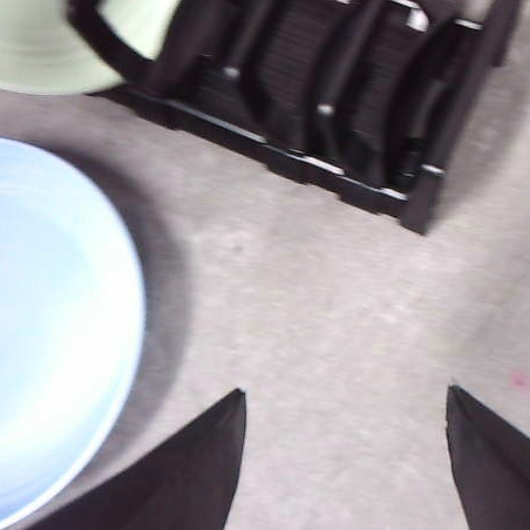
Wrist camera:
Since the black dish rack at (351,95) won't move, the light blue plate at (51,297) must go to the right in the image to meet it.
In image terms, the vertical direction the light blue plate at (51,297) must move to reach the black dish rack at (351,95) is up.
